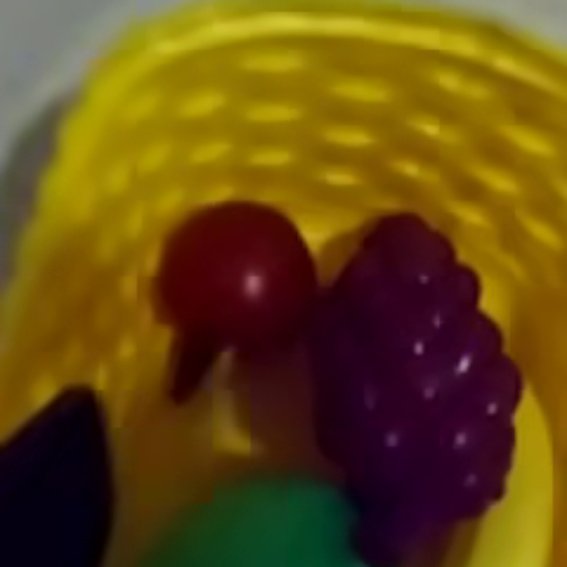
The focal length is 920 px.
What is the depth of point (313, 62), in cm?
27.5
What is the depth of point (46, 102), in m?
0.359
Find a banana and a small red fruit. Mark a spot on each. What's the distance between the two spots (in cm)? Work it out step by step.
Banana: at (520, 513), depth ≈ 27.8 cm
Small red fruit: at (235, 272), depth ≈ 28.6 cm
Gap across the image ≈ 12.0 cm
Depth gap = 28.6 - 27.8 = 0.8 cm
Straight-line distance = √(gap across the image² + depth gap²) = √(12.0² + 0.8²) = 12.0 cm
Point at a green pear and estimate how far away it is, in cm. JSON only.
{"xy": [253, 561], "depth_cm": 23.4}
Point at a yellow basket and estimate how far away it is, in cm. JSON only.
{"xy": [313, 102], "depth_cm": 28.7}
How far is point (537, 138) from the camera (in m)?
0.289
